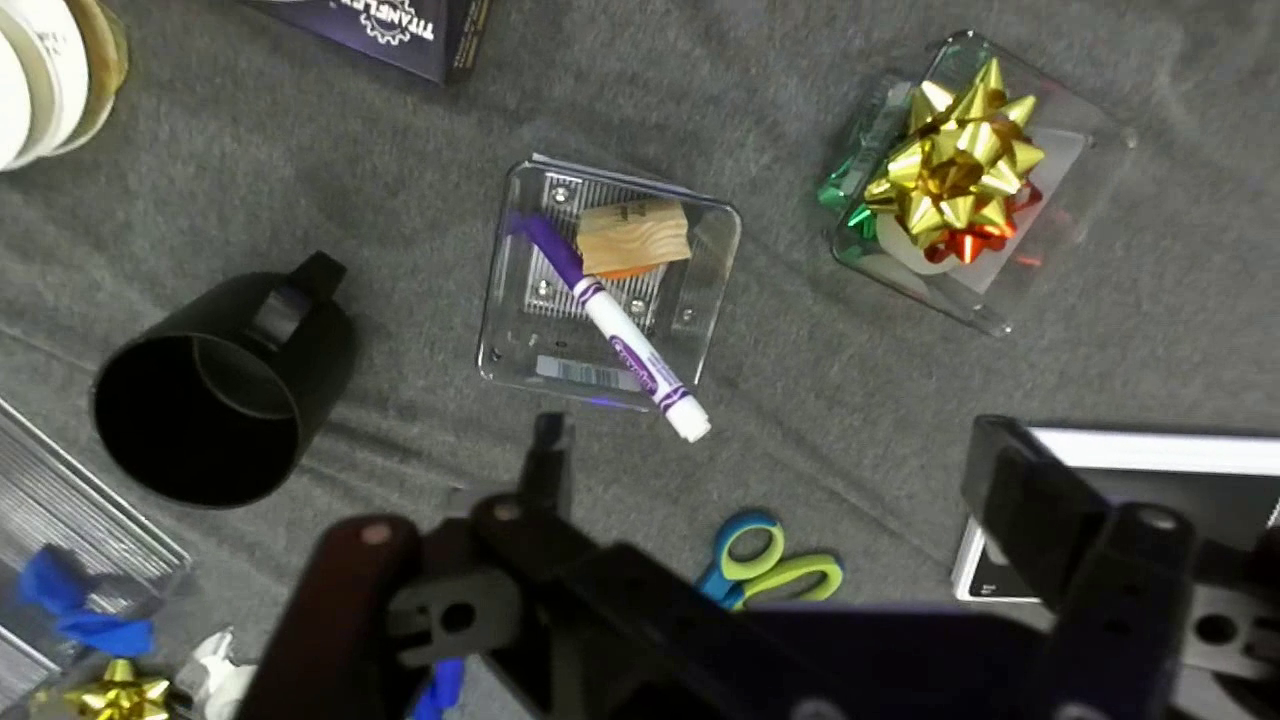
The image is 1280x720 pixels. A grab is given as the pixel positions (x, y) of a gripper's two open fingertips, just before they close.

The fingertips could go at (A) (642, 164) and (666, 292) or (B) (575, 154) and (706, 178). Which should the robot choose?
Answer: A

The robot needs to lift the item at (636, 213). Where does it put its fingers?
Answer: [[622, 187], [642, 281]]

